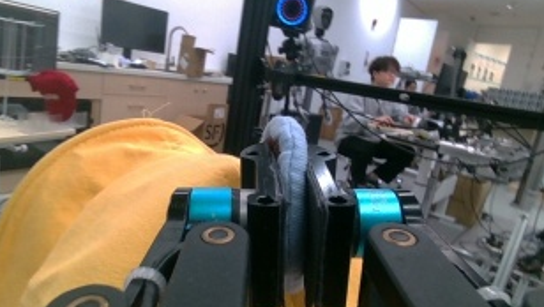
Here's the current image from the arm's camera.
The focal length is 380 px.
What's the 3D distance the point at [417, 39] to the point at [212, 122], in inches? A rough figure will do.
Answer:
151 inches.
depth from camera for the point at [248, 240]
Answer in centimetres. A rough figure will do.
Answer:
7 centimetres.
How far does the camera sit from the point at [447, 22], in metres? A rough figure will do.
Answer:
5.76 metres.
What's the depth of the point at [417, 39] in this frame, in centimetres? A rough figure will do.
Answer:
564 centimetres.
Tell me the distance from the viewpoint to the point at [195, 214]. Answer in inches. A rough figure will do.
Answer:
3 inches.
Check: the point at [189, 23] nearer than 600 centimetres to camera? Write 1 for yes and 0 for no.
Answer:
1
